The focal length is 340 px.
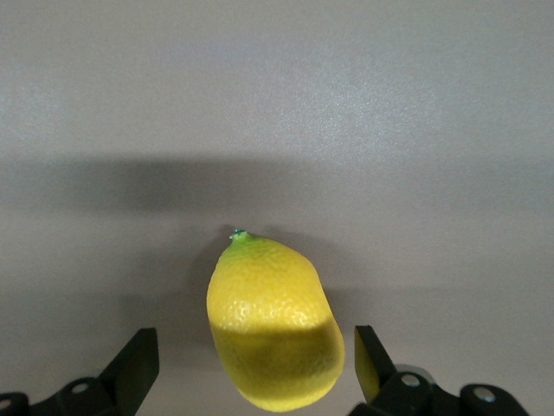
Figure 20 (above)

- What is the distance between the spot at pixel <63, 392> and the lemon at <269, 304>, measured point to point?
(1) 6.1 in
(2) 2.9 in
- 2
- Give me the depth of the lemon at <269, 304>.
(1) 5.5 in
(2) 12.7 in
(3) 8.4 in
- 1
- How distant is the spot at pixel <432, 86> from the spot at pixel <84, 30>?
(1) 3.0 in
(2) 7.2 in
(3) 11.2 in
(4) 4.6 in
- 2
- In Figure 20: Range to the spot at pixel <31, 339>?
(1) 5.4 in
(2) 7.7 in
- 2
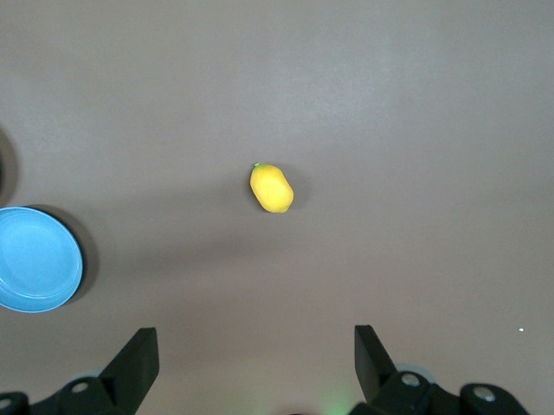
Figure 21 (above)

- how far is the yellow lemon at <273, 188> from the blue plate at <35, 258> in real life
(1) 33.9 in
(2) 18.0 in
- 2
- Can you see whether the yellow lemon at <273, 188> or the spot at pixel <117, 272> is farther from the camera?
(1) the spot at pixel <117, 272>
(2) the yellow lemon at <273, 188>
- 1
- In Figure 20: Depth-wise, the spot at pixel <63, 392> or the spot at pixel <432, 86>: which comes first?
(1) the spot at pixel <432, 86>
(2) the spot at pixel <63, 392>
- 2
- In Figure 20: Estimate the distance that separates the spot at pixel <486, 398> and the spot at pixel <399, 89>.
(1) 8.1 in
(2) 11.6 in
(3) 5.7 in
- 3
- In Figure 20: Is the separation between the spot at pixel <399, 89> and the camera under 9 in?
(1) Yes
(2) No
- 1
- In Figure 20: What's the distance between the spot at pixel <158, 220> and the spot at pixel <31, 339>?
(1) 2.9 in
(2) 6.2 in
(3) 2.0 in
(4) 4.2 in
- 4
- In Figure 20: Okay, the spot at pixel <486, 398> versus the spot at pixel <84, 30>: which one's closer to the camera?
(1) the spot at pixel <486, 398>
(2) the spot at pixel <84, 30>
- 1
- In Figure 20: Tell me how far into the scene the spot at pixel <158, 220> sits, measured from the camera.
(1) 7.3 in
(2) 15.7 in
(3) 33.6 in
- 1
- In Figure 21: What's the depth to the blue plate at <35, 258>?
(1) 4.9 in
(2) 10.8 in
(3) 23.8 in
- 3
